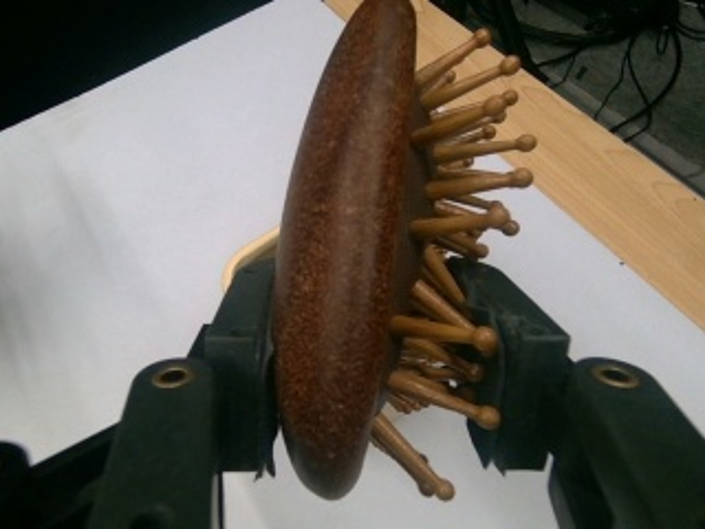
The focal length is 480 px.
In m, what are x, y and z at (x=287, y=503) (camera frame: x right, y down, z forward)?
(-0.036, 0.130, 0.258)

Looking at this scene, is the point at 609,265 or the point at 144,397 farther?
the point at 609,265

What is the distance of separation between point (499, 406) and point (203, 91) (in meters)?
0.418

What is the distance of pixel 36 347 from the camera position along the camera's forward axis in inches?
12.20

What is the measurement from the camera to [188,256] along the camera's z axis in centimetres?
33.8

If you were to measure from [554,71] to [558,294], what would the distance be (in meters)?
1.278

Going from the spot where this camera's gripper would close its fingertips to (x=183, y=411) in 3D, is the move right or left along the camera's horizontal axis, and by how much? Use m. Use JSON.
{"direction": "left", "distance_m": 0.024}

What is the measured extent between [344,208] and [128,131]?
0.401 meters

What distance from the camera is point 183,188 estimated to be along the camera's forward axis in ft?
1.211

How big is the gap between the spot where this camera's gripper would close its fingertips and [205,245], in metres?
0.254

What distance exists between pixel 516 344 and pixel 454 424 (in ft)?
0.707

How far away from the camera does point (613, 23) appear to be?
1.371 metres

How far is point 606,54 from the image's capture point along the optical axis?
138.7cm

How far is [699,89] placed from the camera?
1303 mm

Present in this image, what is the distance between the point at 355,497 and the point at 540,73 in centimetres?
139.0

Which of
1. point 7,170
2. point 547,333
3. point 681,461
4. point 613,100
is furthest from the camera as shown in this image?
point 613,100

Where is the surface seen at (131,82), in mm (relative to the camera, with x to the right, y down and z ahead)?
(-207, -170, 434)

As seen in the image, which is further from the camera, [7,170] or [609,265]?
[7,170]

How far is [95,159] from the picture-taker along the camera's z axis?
0.389 metres

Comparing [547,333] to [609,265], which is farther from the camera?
[609,265]

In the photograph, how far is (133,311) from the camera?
0.319 meters

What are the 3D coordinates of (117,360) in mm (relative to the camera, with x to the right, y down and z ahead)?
(-153, 63, 303)

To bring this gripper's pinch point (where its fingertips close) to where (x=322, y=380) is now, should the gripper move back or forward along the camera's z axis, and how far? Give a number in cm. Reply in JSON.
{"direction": "back", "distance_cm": 4.3}

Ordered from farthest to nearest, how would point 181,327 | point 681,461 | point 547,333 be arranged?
point 181,327, point 547,333, point 681,461

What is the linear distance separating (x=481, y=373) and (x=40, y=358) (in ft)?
1.059

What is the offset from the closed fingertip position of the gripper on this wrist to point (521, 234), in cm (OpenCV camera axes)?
(11.2, -2.7, 21.9)

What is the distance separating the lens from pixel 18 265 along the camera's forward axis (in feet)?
1.122
